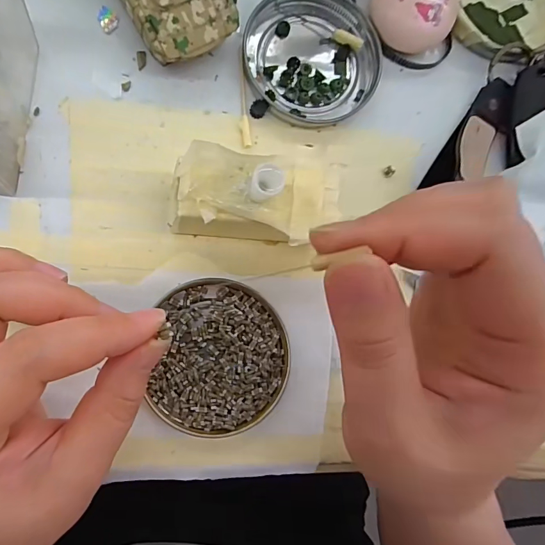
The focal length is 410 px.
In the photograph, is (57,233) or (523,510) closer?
(57,233)

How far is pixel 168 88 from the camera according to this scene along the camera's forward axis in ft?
0.757

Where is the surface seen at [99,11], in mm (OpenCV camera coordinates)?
(-99, -145, 227)

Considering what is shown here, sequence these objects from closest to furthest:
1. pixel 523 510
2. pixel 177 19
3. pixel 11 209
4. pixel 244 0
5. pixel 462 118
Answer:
pixel 11 209 < pixel 177 19 < pixel 244 0 < pixel 462 118 < pixel 523 510

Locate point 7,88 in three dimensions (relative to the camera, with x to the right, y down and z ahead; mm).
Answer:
(-140, -97, 200)

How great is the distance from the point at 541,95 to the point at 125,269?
0.256 m

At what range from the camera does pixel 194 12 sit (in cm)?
21.7

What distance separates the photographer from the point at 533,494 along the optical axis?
0.681 m

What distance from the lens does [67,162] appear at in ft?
0.680

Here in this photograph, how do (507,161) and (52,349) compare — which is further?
(507,161)

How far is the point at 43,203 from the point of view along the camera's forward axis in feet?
0.656

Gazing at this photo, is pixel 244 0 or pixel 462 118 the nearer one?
pixel 244 0

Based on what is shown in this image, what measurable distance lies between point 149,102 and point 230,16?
6.0cm

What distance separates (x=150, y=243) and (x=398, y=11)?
0.188 metres

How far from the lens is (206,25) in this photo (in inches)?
8.65

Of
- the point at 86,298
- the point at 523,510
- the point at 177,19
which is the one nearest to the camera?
the point at 86,298

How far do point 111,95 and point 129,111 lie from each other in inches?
0.52

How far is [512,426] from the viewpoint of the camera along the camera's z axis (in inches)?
4.92

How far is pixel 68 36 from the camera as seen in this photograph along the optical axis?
0.721 ft

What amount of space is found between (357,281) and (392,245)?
14mm

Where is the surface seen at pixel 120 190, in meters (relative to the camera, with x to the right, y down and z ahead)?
(-0.084, -0.044, 0.213)

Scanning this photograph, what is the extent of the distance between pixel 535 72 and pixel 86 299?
0.282 metres

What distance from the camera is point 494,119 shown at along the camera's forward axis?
279 millimetres
